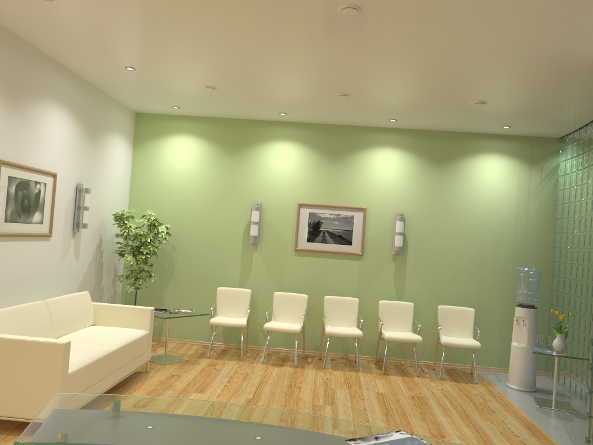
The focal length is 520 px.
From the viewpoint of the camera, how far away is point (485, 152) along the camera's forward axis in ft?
24.4

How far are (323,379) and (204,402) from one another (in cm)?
480

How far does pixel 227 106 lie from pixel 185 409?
583 cm

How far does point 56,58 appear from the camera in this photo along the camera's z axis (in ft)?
17.9

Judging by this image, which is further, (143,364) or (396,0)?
(143,364)

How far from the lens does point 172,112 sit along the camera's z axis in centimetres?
758

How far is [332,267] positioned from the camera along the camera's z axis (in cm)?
754

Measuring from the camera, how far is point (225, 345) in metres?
7.59

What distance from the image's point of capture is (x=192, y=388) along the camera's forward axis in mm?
5511

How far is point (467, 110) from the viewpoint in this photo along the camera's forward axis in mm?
6281

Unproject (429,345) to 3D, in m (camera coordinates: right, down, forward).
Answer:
(1.89, 1.74, 7.41)

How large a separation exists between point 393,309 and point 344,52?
3.90 meters

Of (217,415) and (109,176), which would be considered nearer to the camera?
(217,415)

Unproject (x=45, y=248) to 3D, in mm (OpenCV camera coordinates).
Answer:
(-2685, 273, 5569)

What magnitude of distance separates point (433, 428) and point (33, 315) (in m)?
3.84

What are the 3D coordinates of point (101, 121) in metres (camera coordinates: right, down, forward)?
(-2.50, -1.29, 6.68)

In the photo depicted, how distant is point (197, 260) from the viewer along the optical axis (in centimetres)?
766

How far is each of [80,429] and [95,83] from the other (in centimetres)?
574

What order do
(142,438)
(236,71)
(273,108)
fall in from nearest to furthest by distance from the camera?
(142,438) → (236,71) → (273,108)

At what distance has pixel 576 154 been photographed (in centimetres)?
683

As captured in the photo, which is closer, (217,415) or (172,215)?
(217,415)

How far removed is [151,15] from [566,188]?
5.75 m

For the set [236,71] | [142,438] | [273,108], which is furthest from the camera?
[273,108]
